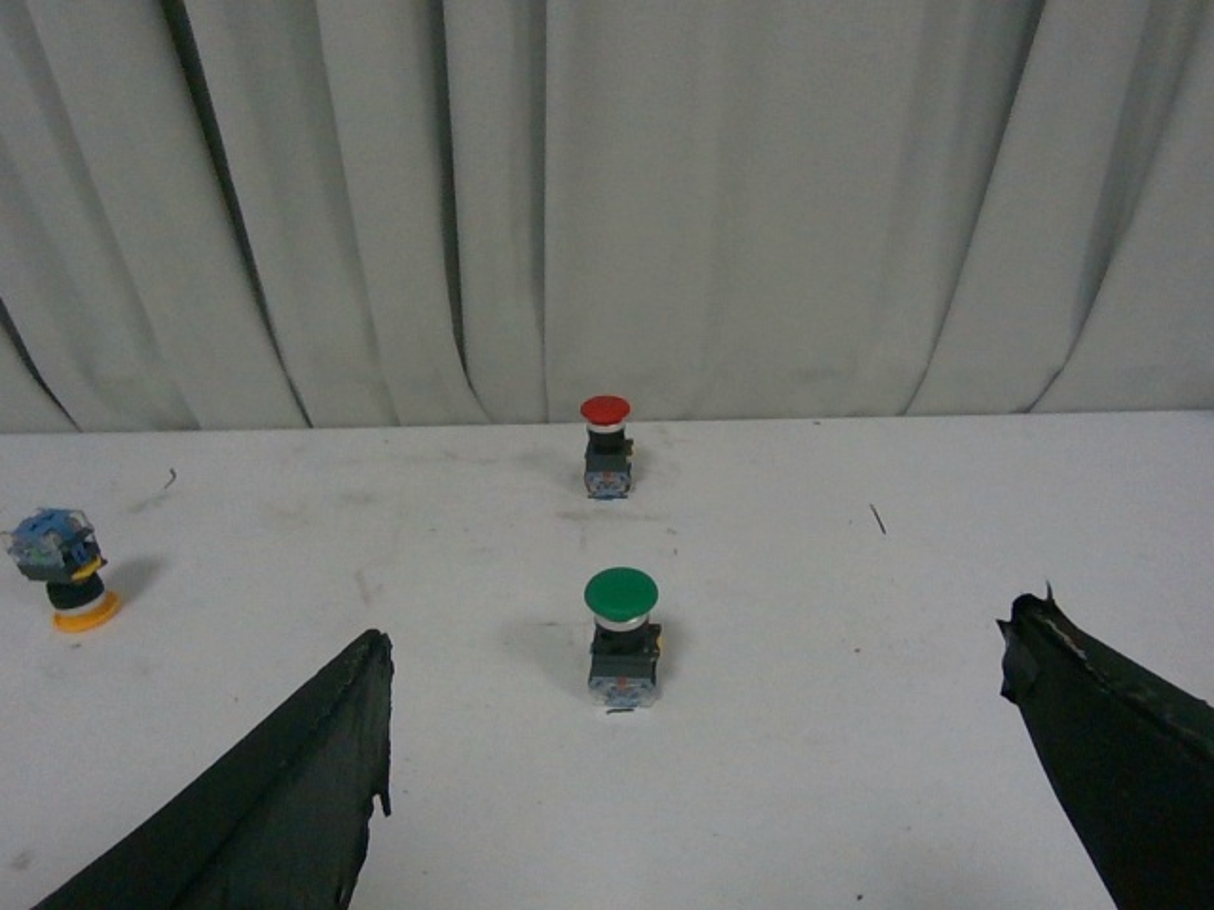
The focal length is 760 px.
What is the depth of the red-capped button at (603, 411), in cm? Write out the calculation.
True size: about 3.6 cm
Endpoints: (581, 411), (628, 411)
Apparent size = 628 - 581 = 47 px
Distance = focal length * true size / apparent size = 760 * 3.6 / 47 = 58.2 cm
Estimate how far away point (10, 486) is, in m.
0.66
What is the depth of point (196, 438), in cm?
72.4
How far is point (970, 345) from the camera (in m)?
0.65
